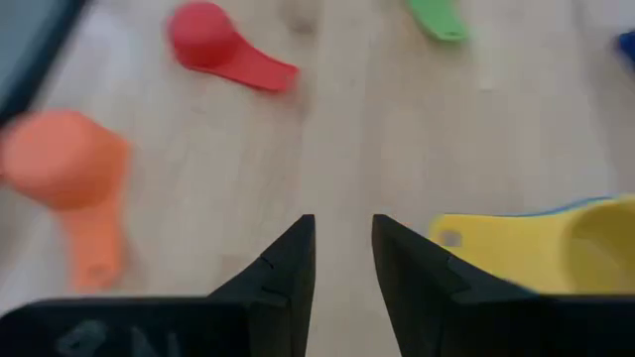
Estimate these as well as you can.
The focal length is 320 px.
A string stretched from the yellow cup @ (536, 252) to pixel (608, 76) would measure 215mm.
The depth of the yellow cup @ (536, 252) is 167mm.
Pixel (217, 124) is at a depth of 263mm.
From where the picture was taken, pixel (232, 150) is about 253mm away.
